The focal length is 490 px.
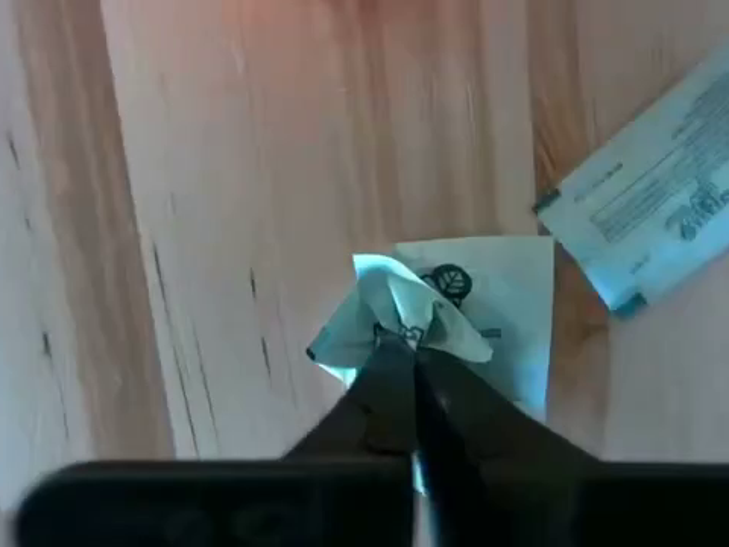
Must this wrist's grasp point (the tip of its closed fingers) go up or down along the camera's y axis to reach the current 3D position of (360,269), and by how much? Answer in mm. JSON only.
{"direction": "up", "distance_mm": 21}

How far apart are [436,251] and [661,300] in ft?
0.156

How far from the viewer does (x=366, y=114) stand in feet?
0.307

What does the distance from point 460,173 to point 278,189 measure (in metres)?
0.035

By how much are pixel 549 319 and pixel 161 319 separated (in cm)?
7.9

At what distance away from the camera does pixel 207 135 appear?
0.310 feet

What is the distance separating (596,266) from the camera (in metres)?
0.096

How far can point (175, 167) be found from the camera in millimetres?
96

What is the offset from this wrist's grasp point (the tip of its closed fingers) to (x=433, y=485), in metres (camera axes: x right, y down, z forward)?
(0.000, 0.016, -0.026)

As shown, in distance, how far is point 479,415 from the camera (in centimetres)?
7.0

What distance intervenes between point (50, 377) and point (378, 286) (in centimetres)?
7.2

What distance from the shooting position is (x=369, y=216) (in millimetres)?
97

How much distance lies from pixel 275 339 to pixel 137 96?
5.4 cm

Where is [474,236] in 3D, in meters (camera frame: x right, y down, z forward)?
(0.022, -0.007, 0.097)

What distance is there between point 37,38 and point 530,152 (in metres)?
0.095

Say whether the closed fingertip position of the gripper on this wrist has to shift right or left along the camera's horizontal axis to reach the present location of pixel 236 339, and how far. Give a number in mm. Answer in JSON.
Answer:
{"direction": "left", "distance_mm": 38}

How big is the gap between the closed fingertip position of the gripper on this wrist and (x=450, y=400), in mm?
34

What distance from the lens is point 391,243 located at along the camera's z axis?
3.85 inches

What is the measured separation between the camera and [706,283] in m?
0.099

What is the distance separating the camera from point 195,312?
101 millimetres

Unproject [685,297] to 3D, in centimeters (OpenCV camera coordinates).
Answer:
(6.6, 0.5, 9.9)

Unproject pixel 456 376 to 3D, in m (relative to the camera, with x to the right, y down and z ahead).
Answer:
(0.016, 0.018, 0.085)
